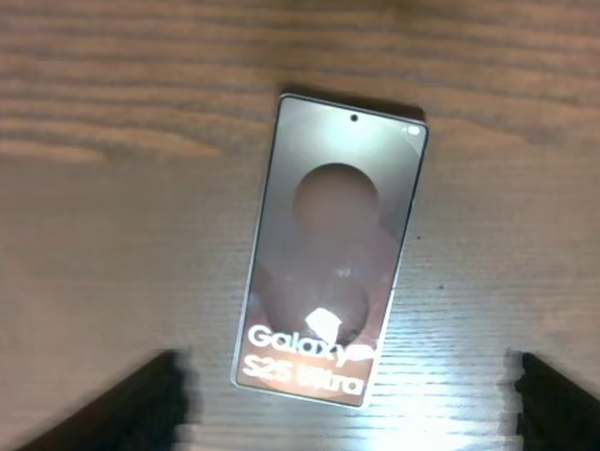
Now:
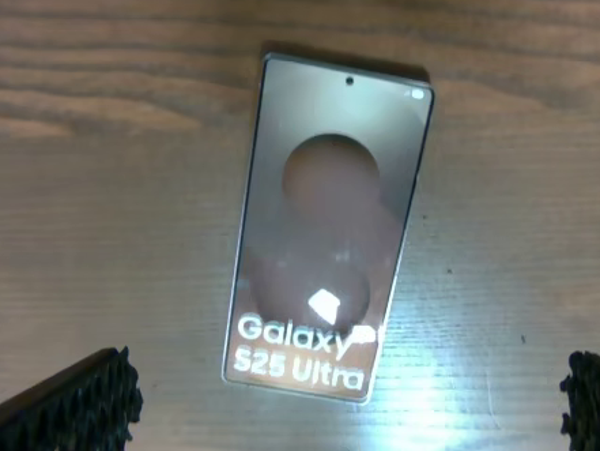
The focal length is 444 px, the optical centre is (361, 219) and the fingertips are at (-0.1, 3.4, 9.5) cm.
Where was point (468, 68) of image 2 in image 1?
[459, 108]
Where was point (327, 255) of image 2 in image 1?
[330, 271]
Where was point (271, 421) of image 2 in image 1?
[276, 423]
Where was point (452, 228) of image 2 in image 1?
[444, 248]
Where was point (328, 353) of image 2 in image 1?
[330, 360]
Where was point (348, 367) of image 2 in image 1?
[348, 373]
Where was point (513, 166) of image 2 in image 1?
[499, 194]
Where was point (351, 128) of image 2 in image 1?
[355, 159]
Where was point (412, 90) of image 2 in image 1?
[409, 126]
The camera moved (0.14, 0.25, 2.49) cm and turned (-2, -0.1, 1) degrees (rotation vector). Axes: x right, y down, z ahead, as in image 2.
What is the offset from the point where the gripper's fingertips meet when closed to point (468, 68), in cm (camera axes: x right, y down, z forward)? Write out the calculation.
Match in image 1: (459, 108)
Lens distortion: small
Without the rotation = (459, 108) rotated by (2, 0.1, -1) degrees = (459, 90)
Disparity in y = 90 − 68 = 22 px
Pixels from centre = 90 − 219 = -129 px
Depth = (focal length × move down − pixels from centre × move ahead) / disparity = (444 × 0.25 − (-129) × 2.49) / 22 = (111 − (-321.21)) / 22 = 432.21 / 22 = 19.6 cm
Right of the camera = (x − centre x) × depth / focal length = (468 − 361) × 19.6 / 444 = 4.7 cm
Down from the camera = (y − centre y) × depth / focal length = (68 − 219) × 19.6 / 444 = -6.7 cm
Offset = (right, down, depth) − fingertips = (4.7, -6.7, 19.6) − (-0.1, 3.4, 9.5) = (4.8, -10.1, 10.1) cm
Between the fingers? no
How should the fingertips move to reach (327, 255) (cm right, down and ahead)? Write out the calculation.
Match in image 1: (330, 271)
Lens distortion: small
Without the rotation = (330, 271) rotated by (2, 0.1, -1) degrees = (332, 256)
Disparity in x = 332 − 327 = 5 px, too small to triangulate
Estimated depth ≈ 21.7 cm
Right of the camera = (x − centre x) × depth / focal length = (327 − 361) × 21.7 / 444 = -1.7 cm
Down from the camera = (y − centre y) × depth / focal length = (255 − 219) × 21.7 / 444 = 1.8 cm
Offset = (right, down, depth) − fingertips = (-1.7, 1.8, 21.7) − (-0.1, 3.4, 9.5) = (-1.6, -1.6, 12.2) cm
Between the fingers? no
